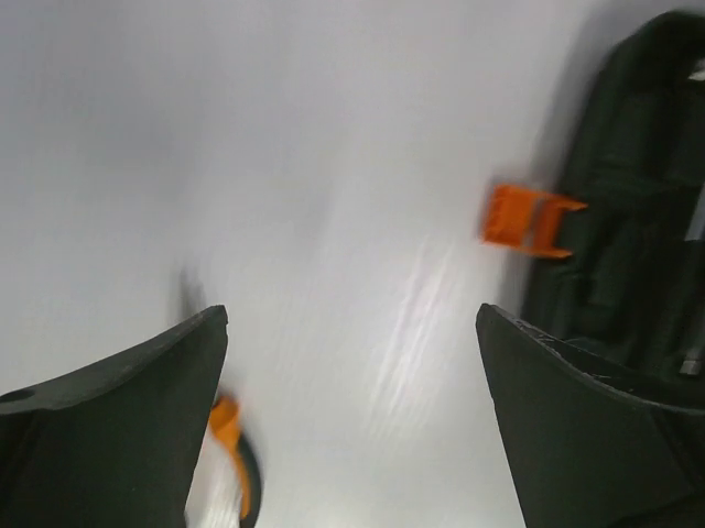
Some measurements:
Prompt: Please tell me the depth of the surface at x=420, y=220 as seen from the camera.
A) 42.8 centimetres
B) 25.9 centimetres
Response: B

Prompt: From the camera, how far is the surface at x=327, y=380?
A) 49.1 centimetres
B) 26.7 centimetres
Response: B

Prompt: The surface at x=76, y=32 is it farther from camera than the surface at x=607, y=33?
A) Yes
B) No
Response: B

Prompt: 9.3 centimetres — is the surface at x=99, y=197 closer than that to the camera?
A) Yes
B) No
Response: B

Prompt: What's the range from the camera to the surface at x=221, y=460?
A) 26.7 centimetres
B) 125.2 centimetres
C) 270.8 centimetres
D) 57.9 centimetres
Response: A

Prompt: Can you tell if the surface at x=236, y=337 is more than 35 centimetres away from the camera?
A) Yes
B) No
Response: B

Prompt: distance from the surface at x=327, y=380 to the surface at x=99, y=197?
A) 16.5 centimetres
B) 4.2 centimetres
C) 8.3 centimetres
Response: A

